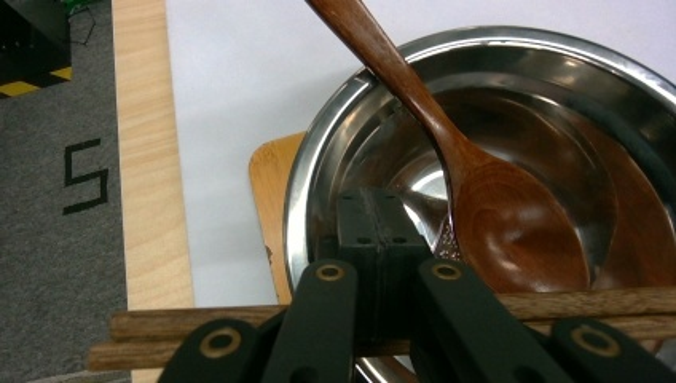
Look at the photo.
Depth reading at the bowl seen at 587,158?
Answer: The depth at the bowl seen at 587,158 is 12.7 centimeters.
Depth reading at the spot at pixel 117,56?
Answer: The depth at the spot at pixel 117,56 is 21.9 centimeters.
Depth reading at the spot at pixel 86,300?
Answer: The depth at the spot at pixel 86,300 is 80.7 centimeters.
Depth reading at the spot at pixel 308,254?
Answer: The depth at the spot at pixel 308,254 is 9.8 centimeters.
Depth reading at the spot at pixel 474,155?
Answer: The depth at the spot at pixel 474,155 is 11.8 centimeters.
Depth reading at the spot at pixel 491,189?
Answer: The depth at the spot at pixel 491,189 is 12.3 centimeters.
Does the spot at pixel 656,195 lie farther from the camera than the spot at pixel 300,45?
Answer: nope
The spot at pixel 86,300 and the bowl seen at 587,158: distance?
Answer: The straight-line distance between the spot at pixel 86,300 and the bowl seen at 587,158 is 99.9 centimeters.
